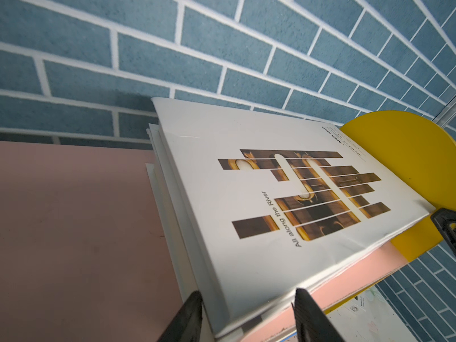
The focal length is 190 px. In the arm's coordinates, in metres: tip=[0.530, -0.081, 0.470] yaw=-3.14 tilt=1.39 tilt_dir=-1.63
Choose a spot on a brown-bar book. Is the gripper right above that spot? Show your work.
Brown-bar book: at (277, 193)
Spot straight below the gripper: (246, 298)
Error right in the image ≈ 0.018 m
Error up in the image ≈ 0.064 m
Image right, in the arm's axes = (cos(yaw), sin(yaw)) = (cos(-3.14), sin(-3.14)) = (-1.000, -0.002)
Image up, in the arm's axes = (-sin(yaw), cos(yaw)) = (0.002, -1.000)
Move = error right * image right + error up * image up = 0.018 * (-1.000, -0.002) + 0.064 * (0.002, -1.000) = (-0.018, -0.064) m
Target = tip + move = (0.530, -0.081) + (-0.018, -0.064) = (0.512, -0.145) m
Length of the move = sqrt((-0.018)^2 + (-0.064)^2) = 0.066 m
Lined up (within 0.02 m)? 0.066 >= 0.02, so no
